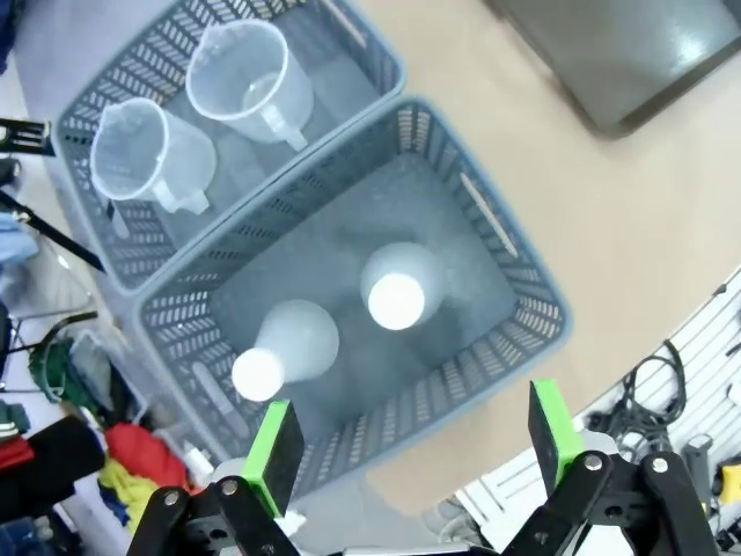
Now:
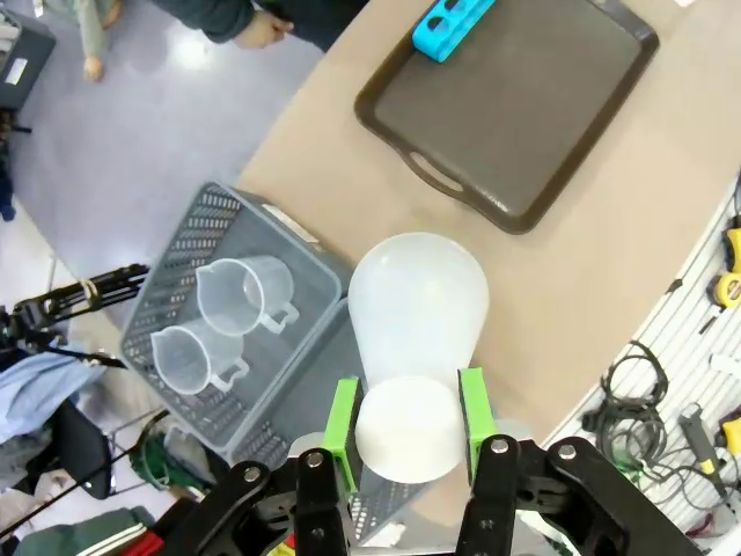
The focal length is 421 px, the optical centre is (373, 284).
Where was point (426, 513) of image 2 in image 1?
[381, 491]
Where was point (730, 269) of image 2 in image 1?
out of view
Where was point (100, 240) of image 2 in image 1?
hidden
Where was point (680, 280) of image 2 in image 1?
[725, 286]
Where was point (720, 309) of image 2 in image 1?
out of view
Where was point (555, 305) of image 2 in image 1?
[625, 241]
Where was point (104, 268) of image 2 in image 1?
hidden
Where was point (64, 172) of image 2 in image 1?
[69, 38]
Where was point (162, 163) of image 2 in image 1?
hidden
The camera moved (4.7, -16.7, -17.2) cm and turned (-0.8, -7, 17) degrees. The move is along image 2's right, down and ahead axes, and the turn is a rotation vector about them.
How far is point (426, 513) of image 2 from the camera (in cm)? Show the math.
In image 1: (381, 491)
Lens distortion: too large to triangulate
Estimated depth ≈ 62.0 cm
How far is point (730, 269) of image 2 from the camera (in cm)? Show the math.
In image 1: out of view, so can't triangulate
Estimated depth ≈ 59.0 cm
